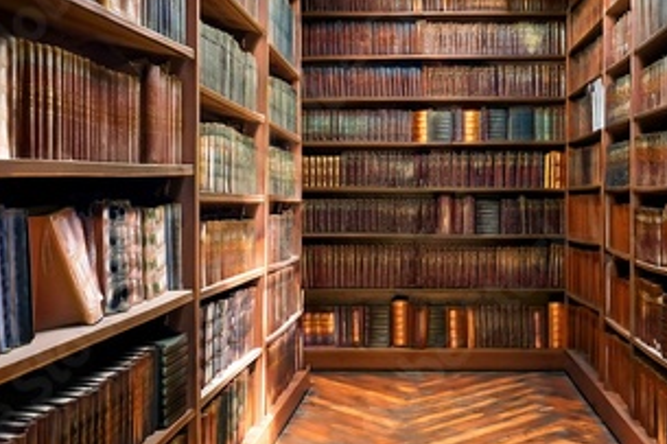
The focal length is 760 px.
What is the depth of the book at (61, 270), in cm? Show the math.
Opposite edges: (62, 209), (69, 326)
Physical size ≈ 24.1 cm
Size in pixels = √((69 − 62)² + (326 − 209)²) = 117 px
Distance = focal length × physical size ÷ size in pixels = 760 × 24.1 ÷ 117 = 156.5 cm
